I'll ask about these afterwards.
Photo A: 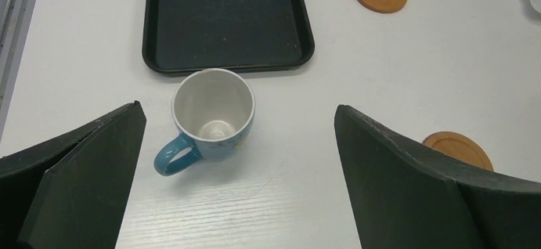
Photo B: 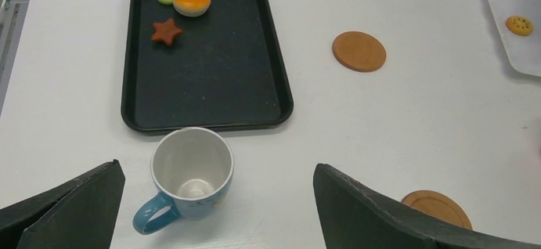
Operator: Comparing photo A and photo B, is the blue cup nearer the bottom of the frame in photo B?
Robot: yes
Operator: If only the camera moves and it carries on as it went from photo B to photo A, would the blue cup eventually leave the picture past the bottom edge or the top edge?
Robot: the top edge
